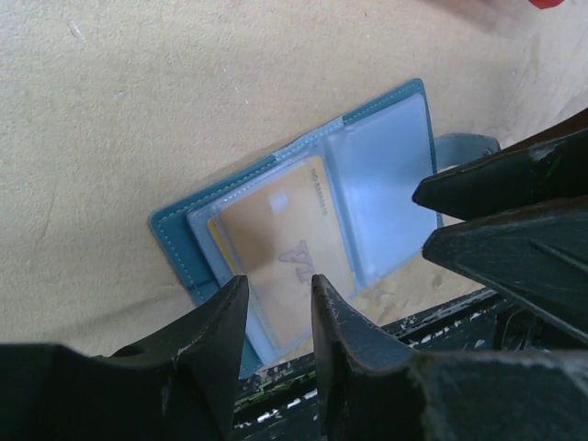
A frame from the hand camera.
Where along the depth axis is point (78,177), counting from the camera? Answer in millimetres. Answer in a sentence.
Measured from the camera, point (78,177) is 120 mm away.
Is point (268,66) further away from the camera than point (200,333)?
Yes.
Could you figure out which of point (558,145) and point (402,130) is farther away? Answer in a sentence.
Given point (558,145) and point (402,130), the farther one from the lens is point (402,130).
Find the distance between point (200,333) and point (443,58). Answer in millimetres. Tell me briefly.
Straight-line distance, point (200,333) to point (443,58): 202 mm.
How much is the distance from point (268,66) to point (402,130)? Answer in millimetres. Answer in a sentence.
The 3D distance between point (268,66) and point (402,130) comes to 84 mm.
